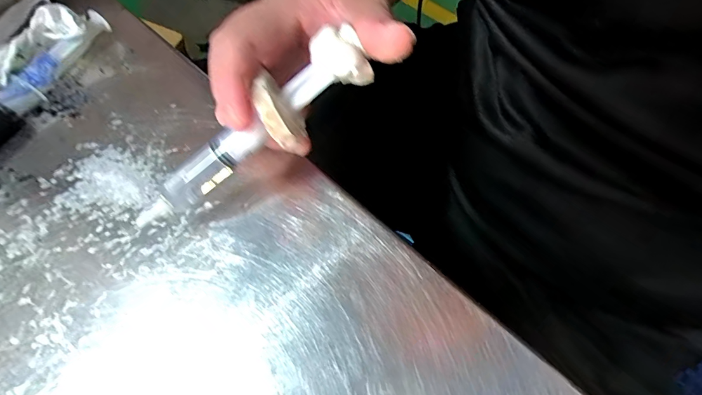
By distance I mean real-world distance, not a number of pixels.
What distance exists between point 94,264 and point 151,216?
0.04m

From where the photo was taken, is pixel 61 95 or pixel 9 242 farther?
pixel 61 95

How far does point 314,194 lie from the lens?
0.29m

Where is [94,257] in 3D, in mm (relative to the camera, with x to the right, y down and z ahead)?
(-144, 34, 232)

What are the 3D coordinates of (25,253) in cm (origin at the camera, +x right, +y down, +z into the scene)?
(-18.3, 3.1, 23.1)

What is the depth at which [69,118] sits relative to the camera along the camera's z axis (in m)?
0.27

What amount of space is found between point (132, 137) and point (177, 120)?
0.03 m

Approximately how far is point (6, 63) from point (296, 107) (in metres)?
0.21

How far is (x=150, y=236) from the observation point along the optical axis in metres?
0.24

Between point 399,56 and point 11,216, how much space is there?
23.8 centimetres

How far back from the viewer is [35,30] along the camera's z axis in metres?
0.27

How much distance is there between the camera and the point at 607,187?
0.24m

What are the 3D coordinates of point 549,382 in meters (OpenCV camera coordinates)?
(0.140, 0.130, 0.290)

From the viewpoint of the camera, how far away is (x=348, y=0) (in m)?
0.20

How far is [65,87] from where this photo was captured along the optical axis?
0.28 meters

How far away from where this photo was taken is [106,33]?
29.7 centimetres

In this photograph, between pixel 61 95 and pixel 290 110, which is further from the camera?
pixel 61 95

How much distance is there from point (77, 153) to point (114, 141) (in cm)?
2.3

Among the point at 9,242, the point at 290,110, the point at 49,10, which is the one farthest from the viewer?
the point at 49,10

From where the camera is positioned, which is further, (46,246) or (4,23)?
(4,23)

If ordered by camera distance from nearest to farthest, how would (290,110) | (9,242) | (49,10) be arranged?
1. (290,110)
2. (9,242)
3. (49,10)

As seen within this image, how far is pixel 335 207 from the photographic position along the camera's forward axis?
30.0 centimetres
